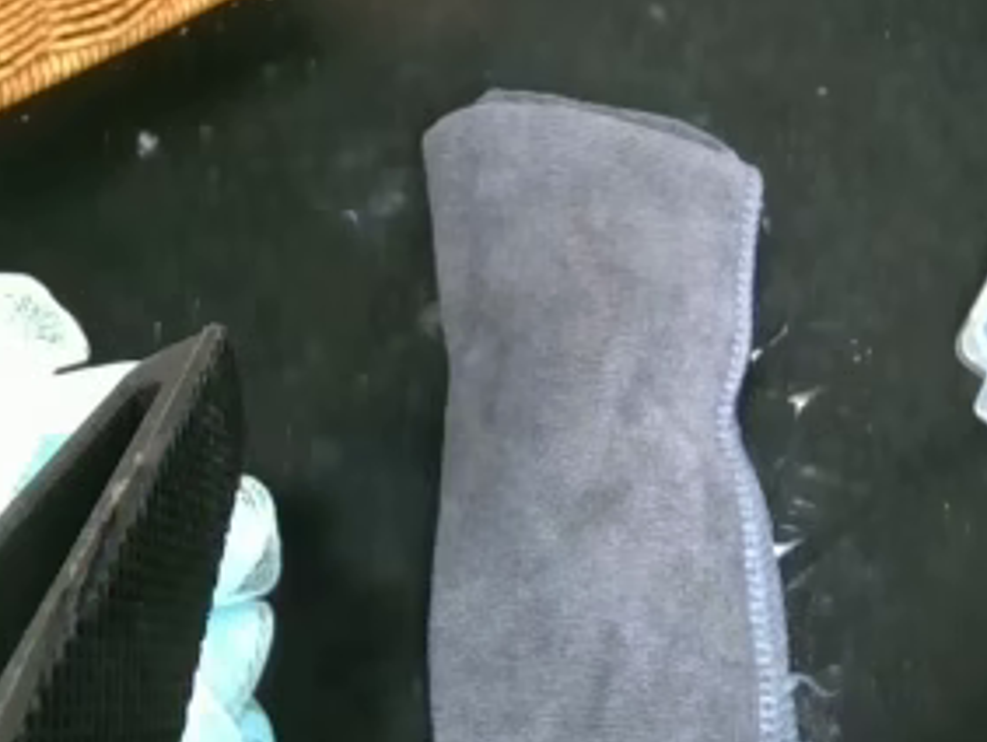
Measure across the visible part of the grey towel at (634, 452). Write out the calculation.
Real size ≈ 7.7 cm
Edge pixels: (446, 455), (744, 451)
Apparent size = √((744 - 446)² + (455 - 451)²) = 298 px
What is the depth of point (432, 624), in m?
0.269
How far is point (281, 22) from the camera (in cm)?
32.2
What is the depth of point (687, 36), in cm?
35.9
